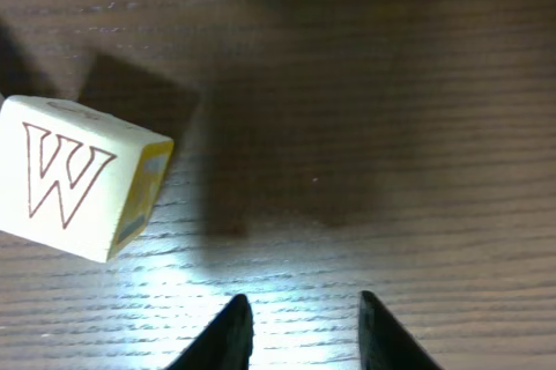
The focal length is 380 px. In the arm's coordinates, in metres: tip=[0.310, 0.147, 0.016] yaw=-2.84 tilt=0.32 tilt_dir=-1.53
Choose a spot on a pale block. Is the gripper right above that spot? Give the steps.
Pale block: at (73, 176)
Spot straight below the gripper: (289, 285)
Offset right in the image ≈ -0.050 m
Offset up in the image ≈ 0.038 m
Image right, in the arm's axes = (cos(yaw), sin(yaw)) = (cos(-2.84), sin(-2.84)) = (-0.955, -0.297)
Image up, in the arm's axes = (-sin(yaw), cos(yaw)) = (0.297, -0.955)
Move = offset right * image right + offset up * image up = -0.050 * (-0.955, -0.297) + 0.038 * (0.297, -0.955) = (0.059, -0.021) m
New position = tip + move = (0.310, 0.147) + (0.059, -0.021) = (0.369, 0.126) m
Distance to move = sqrt(0.059^2 + (-0.021)^2) = 0.063 m
Lined up (within 0.02 m)? 0.063 >= 0.02, so no
